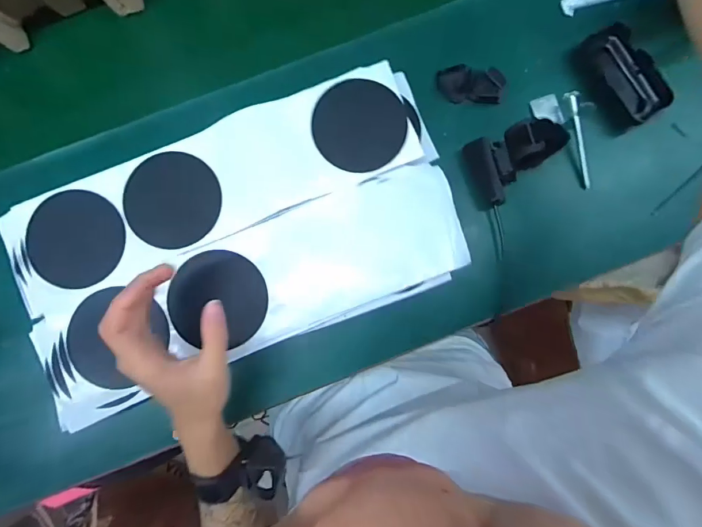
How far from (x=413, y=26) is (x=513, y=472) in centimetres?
43.1

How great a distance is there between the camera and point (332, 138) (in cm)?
40.3

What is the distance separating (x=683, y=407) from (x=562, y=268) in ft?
1.03

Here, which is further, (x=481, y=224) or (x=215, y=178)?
(x=481, y=224)

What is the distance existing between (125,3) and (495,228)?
48.1 cm

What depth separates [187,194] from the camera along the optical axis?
1.279 ft

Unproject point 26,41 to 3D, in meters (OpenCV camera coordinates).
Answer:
(-0.372, -0.255, 0.457)

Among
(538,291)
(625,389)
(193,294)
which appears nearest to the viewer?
(625,389)

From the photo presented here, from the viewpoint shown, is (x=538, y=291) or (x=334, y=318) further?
(x=538, y=291)

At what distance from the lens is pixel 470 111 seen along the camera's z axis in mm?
452

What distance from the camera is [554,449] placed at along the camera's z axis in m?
0.21

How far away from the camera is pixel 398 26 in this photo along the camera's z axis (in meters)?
0.44

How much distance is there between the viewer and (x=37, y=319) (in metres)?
0.39

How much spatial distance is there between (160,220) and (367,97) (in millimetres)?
239

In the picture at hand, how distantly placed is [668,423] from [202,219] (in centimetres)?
37.4

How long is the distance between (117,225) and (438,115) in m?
0.36

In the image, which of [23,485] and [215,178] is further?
[23,485]

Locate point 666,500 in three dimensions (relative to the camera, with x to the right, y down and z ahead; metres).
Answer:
(0.129, 0.097, 0.163)

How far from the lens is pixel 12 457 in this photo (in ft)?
1.50

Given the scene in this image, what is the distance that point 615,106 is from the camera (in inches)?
17.31

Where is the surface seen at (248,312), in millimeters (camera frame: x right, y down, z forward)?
(-99, 47, 383)

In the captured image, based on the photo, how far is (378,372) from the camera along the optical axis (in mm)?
491

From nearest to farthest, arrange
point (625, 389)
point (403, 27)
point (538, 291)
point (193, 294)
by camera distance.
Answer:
point (625, 389), point (193, 294), point (403, 27), point (538, 291)
